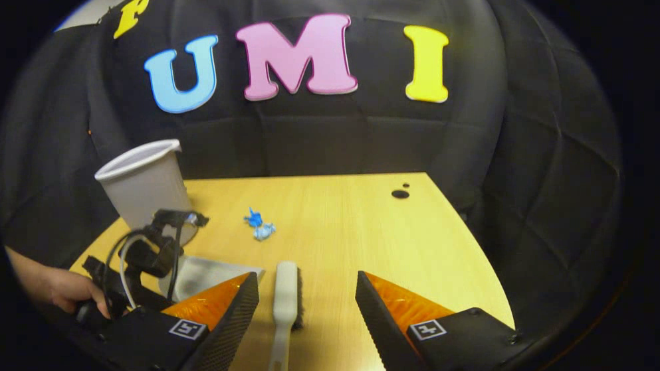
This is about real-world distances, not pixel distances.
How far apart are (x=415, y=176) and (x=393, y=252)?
0.431 m

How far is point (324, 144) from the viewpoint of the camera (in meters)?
0.709

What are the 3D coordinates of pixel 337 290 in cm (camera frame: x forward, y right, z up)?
(33.6, 1.9, -21.1)

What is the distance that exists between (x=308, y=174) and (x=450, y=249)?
55.5cm

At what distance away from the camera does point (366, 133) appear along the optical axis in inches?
26.81

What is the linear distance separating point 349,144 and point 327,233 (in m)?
0.364

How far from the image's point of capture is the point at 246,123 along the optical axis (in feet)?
2.174

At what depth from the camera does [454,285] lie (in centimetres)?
31.8

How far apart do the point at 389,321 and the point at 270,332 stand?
280mm

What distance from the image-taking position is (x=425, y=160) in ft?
2.394

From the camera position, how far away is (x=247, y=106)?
629 millimetres

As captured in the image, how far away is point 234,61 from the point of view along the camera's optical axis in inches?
21.17

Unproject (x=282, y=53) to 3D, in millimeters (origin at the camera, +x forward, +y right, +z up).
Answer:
(531, -132, 469)

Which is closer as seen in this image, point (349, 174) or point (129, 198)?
point (129, 198)

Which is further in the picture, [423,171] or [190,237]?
[423,171]

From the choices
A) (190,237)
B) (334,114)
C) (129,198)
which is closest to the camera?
(129,198)

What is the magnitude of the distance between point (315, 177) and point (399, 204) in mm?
325

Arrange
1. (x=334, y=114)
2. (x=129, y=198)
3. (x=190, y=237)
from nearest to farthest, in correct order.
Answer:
(x=129, y=198), (x=190, y=237), (x=334, y=114)

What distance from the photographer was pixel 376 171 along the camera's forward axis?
76.3 centimetres

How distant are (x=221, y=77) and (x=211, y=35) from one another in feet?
0.657

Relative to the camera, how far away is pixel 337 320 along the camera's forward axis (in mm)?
277

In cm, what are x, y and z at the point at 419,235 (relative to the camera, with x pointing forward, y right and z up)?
(46.7, 21.6, -13.4)
